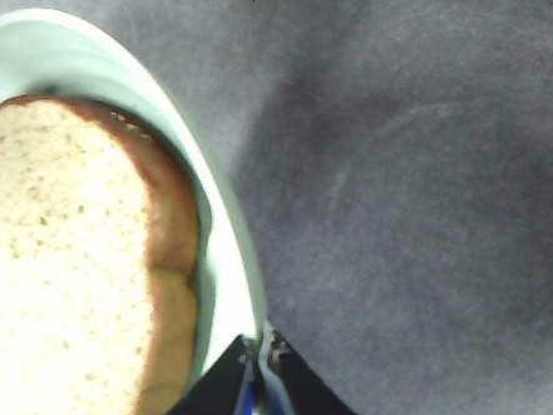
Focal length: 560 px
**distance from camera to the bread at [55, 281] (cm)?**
The camera is 17.4cm from the bread at [55, 281].

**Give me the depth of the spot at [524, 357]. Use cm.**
25.6cm from the camera.

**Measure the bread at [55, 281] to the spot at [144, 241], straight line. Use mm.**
I'd say 38mm.

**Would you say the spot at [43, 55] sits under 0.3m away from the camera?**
yep

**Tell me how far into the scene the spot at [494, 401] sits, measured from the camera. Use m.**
0.258m.

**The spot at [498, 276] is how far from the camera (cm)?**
26.8cm from the camera.

